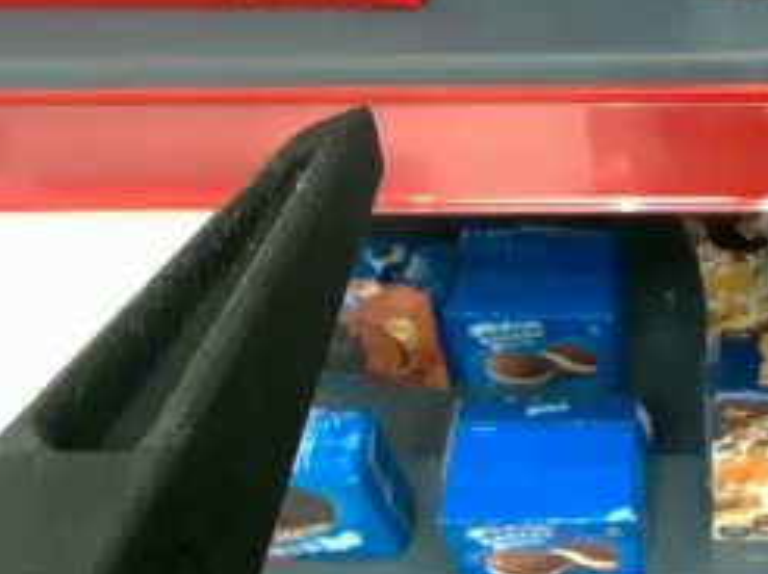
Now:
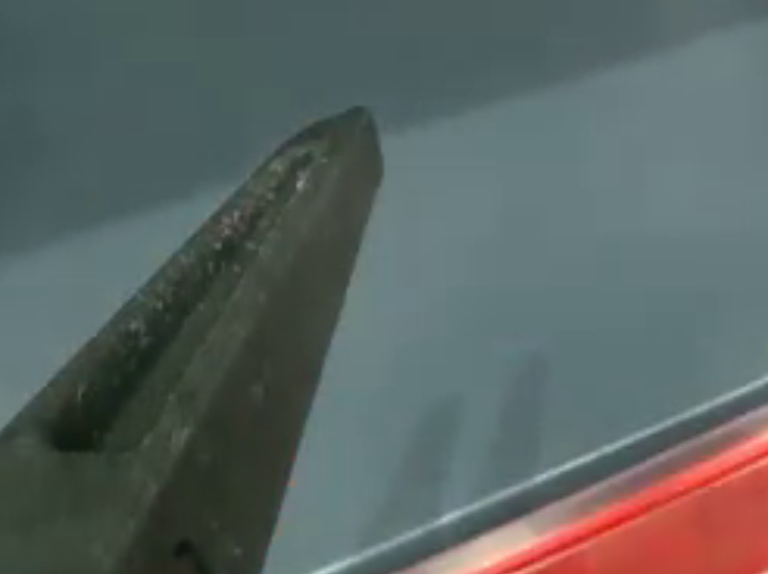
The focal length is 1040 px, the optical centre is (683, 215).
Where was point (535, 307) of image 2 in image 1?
out of view
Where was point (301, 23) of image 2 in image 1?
out of view
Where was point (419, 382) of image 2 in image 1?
out of view
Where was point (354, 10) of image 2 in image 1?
out of view
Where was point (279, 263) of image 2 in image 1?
on the gripper
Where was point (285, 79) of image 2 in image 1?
out of view
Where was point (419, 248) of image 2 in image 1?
out of view
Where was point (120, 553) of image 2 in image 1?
on the gripper
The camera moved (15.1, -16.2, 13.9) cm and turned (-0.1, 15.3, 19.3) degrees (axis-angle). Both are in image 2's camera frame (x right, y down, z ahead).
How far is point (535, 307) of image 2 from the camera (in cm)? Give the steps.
Match in image 1: out of view, so can't triangulate
Estimated depth ≈ 23.9 cm
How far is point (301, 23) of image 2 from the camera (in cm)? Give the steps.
Match in image 1: out of view, so can't triangulate
Estimated depth ≈ 31.6 cm
